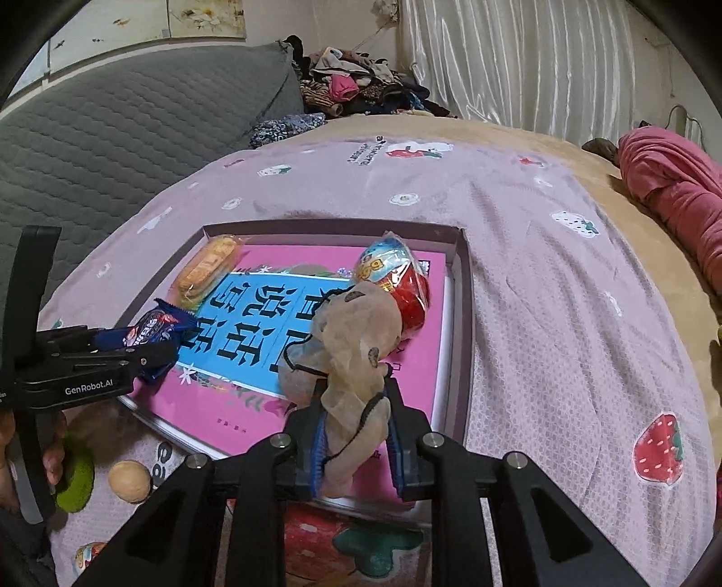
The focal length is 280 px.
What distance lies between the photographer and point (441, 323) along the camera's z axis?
0.190 metres

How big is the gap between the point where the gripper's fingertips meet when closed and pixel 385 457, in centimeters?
4.1

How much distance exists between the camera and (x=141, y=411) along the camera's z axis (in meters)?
0.164

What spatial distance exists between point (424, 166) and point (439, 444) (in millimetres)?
456

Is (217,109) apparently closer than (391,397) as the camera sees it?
No

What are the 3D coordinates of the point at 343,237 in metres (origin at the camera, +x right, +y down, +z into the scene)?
(-0.015, -0.077, 0.265)

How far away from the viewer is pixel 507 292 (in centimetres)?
20.3

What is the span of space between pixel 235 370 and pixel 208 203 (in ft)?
1.253

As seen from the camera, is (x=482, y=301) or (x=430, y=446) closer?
(x=430, y=446)

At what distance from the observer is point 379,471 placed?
0.421 ft

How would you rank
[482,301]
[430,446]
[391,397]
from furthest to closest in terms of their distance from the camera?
[482,301] > [391,397] > [430,446]

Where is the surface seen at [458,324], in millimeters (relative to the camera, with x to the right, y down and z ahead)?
(67, 6, 179)

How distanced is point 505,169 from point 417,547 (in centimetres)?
54.1

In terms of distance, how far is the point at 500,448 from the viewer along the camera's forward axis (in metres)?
0.125

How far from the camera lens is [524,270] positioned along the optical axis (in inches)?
8.58

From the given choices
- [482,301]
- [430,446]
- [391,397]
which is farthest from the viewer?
[482,301]

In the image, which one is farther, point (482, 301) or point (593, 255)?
point (593, 255)

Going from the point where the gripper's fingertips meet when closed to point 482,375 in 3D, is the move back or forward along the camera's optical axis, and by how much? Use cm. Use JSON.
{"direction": "forward", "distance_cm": 3.0}

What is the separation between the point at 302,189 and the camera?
0.377 meters

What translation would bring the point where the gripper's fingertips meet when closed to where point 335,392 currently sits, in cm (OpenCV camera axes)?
(-0.9, -1.0, -3.7)

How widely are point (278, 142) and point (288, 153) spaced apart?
1.210ft

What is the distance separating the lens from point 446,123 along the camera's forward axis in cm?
88.7

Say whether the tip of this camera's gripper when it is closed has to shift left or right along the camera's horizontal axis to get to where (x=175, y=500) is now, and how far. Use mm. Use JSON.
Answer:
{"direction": "left", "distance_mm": 48}

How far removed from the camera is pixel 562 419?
0.126 m

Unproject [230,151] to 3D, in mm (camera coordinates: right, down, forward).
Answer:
(-488, -624, 835)

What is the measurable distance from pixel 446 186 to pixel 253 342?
1.026ft

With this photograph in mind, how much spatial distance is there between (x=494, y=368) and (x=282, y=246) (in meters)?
0.236
